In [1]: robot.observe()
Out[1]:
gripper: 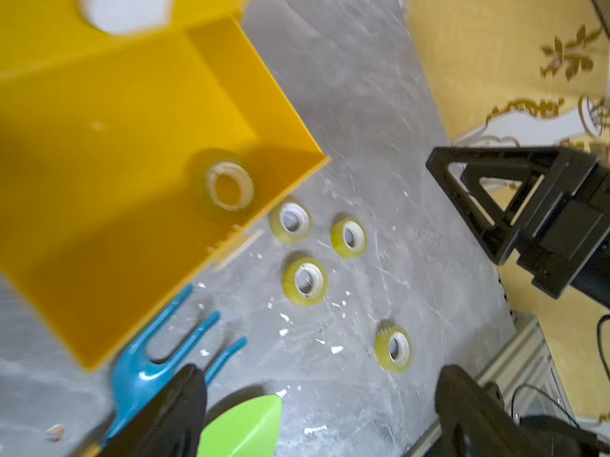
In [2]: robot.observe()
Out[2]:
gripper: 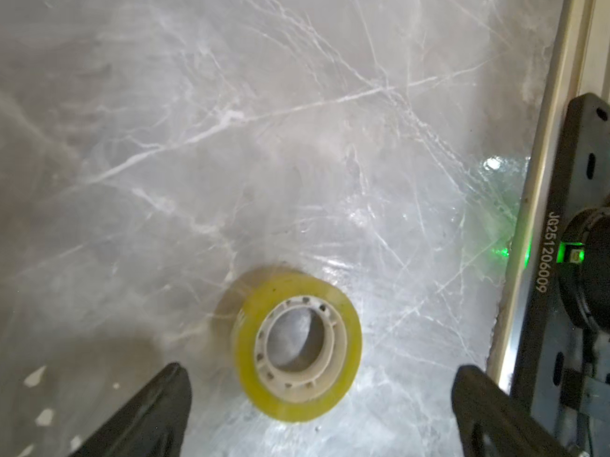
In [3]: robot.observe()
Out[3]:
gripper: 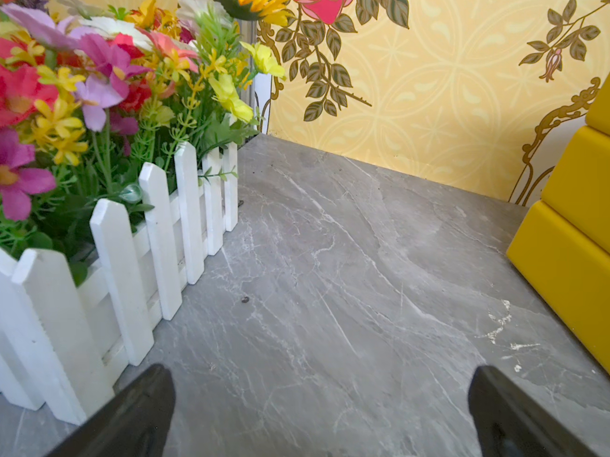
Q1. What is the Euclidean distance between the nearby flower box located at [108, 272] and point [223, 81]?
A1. approx 12.4 cm

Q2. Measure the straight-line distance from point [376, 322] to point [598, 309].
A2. It comes to 18.2 cm.

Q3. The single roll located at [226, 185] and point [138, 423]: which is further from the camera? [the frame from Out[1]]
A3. The single roll located at [226, 185] is deeper.

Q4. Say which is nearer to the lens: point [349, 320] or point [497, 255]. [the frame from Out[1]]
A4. It looks like point [497, 255] is nearer.

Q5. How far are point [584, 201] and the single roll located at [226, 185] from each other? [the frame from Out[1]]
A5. roughly 22.2 cm

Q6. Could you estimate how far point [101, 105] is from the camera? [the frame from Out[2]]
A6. 11.9 cm, roughly.

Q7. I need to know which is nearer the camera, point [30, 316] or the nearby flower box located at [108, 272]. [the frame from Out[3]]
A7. That's point [30, 316].

